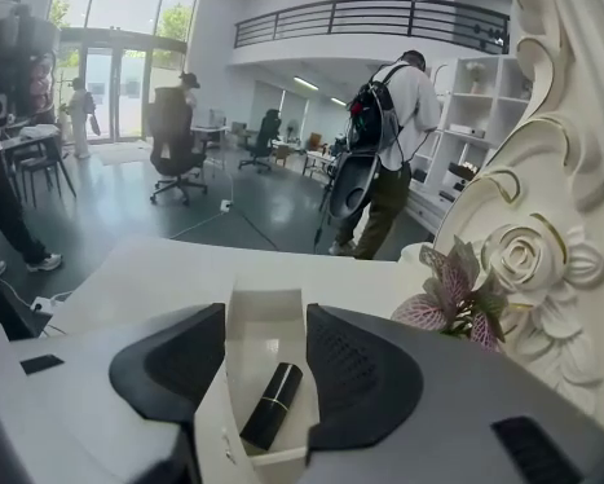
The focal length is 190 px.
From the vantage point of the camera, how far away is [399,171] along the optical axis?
1077mm

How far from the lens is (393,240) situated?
1776mm

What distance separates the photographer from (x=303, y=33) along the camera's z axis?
2.492m

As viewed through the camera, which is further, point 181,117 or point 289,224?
point 289,224

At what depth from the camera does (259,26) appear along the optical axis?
108.86 inches

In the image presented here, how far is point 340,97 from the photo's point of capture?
13.599 ft

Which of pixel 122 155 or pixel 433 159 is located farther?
pixel 122 155

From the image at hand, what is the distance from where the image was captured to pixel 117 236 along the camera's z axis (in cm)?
113.9

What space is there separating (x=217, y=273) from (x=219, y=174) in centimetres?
291.4

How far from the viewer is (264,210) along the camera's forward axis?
2149 mm

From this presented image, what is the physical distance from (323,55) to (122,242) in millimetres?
4068

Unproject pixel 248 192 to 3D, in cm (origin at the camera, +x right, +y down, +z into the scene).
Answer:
(-69.9, -65.3, 245.0)

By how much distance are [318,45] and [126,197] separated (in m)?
3.957

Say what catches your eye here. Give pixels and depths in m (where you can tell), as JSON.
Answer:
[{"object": "backpack", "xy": [371, 118], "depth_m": 0.989}, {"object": "purple flower", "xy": [450, 291]}, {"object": "small white open drawer", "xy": [250, 356]}, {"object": "black lipstick tube", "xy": [272, 404]}]

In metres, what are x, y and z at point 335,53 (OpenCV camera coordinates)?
(0.712, -3.169, 2.436)

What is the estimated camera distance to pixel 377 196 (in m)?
1.202

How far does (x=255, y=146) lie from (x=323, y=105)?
280.6cm

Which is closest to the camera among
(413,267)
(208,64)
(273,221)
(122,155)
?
(413,267)
